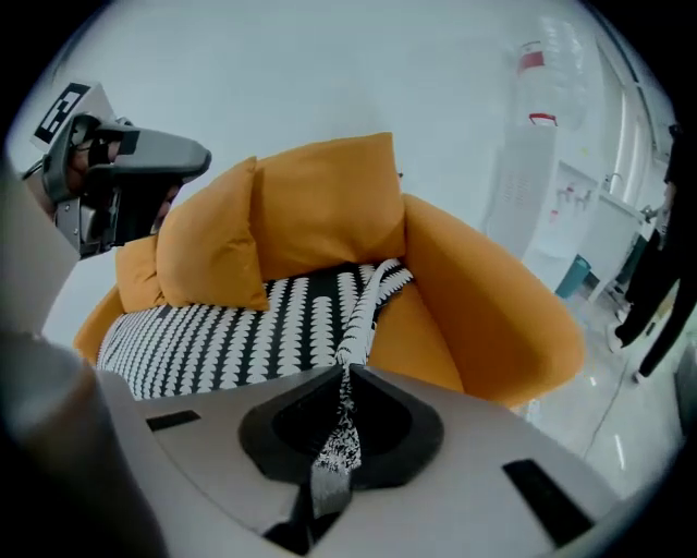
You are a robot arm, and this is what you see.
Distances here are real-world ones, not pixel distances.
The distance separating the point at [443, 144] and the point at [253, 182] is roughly 68 cm.
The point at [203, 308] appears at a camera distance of 43 cm.
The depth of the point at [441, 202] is 62 cm.
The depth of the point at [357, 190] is 40 cm.
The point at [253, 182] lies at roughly 36 cm from the camera.
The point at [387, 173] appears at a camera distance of 40 cm.
